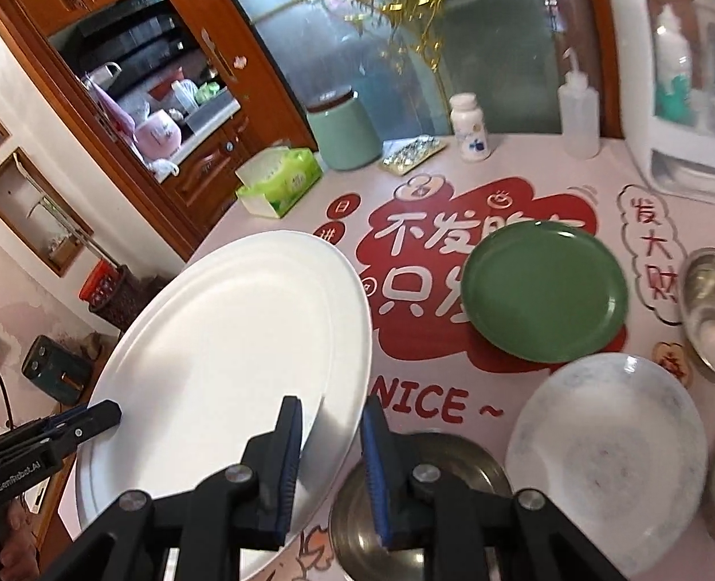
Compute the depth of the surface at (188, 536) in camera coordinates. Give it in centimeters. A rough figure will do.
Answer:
The surface at (188, 536) sits about 5 cm away.
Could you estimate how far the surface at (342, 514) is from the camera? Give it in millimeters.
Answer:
Somewhere near 199 mm.
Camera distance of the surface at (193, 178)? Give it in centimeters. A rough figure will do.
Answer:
It's roughly 138 cm from the lens.
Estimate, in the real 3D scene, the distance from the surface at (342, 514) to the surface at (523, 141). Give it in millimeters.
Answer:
Approximately 580 mm.
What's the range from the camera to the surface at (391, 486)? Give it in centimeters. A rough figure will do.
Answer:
It's roughly 7 cm from the lens.
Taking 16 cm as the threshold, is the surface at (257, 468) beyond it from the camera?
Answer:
No.
